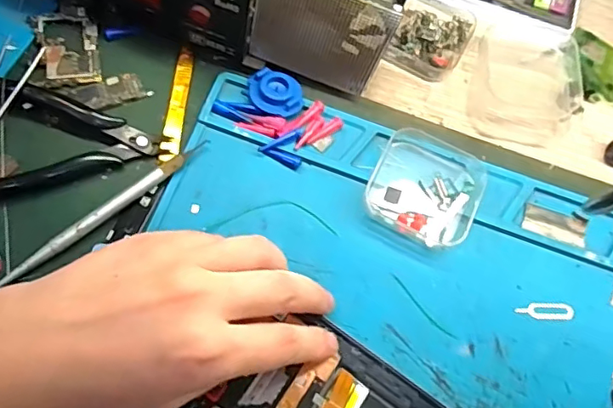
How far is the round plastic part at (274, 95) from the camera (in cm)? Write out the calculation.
Edges: (245, 92), (302, 92)
Actual span ≈ 3.6 cm
Span in pixels = 302 − 245 = 57 px
Focal length ≈ 550 px
Depth = focal length × actual span / span in pixels = 550 × 3.6 / 57 = 34.7 cm
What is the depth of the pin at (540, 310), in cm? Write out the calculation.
Edges: (514, 310), (574, 312)
Actual span ≈ 3.5 cm
Span in pixels = √((574 − 514)² + (312 − 310)²) = 60 px
Depth = focal length × actual span / span in pixels = 550 × 3.5 / 60 = 32.1 cm
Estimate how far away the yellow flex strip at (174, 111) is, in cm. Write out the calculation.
Edges: (186, 48), (168, 159)
Actual span ≈ 7.2 cm
Span in pixels = √((186 − 168)² + (159 − 48)²) = 112 px
Depth = focal length × actual span / span in pixels = 550 × 7.2 / 112 = 35.4 cm
